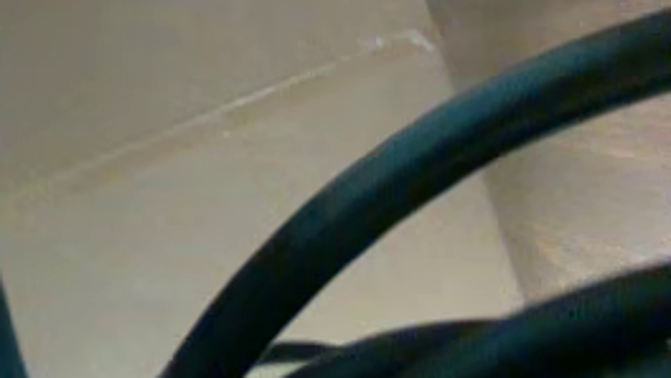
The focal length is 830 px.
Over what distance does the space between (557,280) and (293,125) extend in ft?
1.010

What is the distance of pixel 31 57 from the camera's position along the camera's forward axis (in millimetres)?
845

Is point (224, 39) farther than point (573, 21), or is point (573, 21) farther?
point (224, 39)

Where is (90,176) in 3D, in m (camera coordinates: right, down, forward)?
(-0.264, -0.016, 0.869)

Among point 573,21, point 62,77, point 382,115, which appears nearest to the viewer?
point 573,21

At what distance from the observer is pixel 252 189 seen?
89.7 cm

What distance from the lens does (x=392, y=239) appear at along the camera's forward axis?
3.073ft

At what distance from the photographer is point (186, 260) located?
0.896 metres

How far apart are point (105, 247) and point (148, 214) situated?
0.061 meters

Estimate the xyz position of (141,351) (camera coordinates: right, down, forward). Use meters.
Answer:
(-0.217, 0.181, 0.896)

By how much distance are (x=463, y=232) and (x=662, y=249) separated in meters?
0.416

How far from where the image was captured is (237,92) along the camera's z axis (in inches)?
34.68

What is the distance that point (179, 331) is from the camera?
35.54 inches

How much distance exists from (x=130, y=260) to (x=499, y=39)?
44.2 centimetres

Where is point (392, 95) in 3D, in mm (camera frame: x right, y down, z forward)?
(54, -96, 905)

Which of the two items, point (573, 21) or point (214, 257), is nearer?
point (573, 21)

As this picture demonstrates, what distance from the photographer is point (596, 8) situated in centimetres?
51.1

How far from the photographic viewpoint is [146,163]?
87.6 cm

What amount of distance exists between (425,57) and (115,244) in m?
0.379

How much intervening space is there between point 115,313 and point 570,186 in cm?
49.3

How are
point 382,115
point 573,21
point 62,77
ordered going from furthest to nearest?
point 382,115 → point 62,77 → point 573,21

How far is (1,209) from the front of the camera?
860 mm
